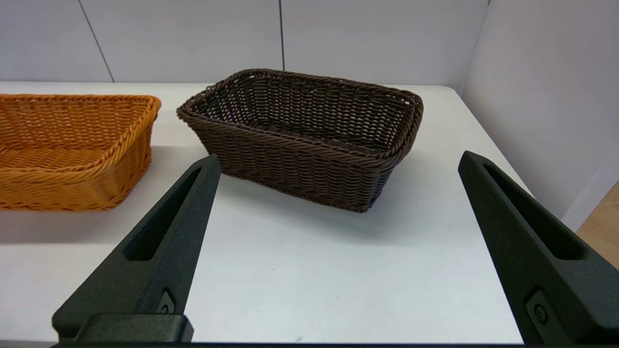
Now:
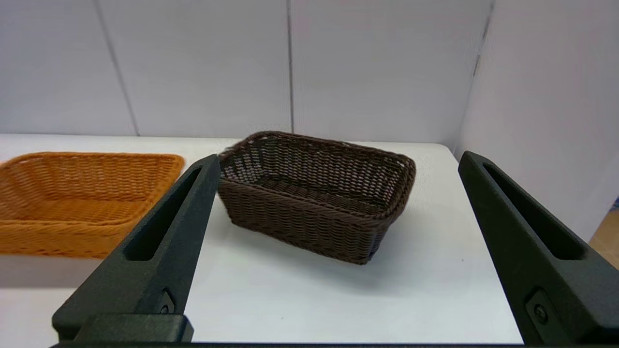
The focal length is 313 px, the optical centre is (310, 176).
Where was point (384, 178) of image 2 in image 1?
[386, 118]
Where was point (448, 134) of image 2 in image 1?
[455, 74]
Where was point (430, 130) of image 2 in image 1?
[435, 70]
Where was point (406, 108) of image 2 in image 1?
[410, 45]
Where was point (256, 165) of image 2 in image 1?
[243, 108]
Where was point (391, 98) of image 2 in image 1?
[394, 32]
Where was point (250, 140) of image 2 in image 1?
[235, 79]
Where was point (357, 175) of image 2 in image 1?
[356, 116]
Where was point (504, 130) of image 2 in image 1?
[523, 63]
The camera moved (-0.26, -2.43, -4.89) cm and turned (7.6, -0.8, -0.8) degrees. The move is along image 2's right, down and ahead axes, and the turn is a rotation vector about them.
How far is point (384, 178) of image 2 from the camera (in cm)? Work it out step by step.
Match in image 1: (386, 118)
Lens distortion: small
Without the rotation = (386, 118) rotated by (-7.6, 0.8, 0.8) degrees = (390, 161)
Disparity in y = 161 - 178 = -17 px
Pixels from centre = 161 - 176 = -15 px
Depth = (focal length · move down - pixels from centre · move ahead) / disparity = (313 · (-2.43) - (-15) · (-4.89)) / (-17) = (-760.59 - 73.35) / (-17) = -833.94 / (-17) = 49.1 cm
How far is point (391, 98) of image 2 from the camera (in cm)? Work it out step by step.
Match in image 1: (394, 32)
Lens distortion: small
Without the rotation = (394, 32) rotated by (-7.6, 0.8, 0.8) degrees = (396, 80)
Disparity in y = 80 - 98 = -18 px
Pixels from centre = 80 - 176 = -96 px
Depth = (focal length · move down - pixels from centre · move ahead) / disparity = (313 · (-2.43) - (-96) · (-4.89)) / (-18) = (-760.59 - 469.44) / (-18) = -1230.03 / (-18) = 68.3 cm
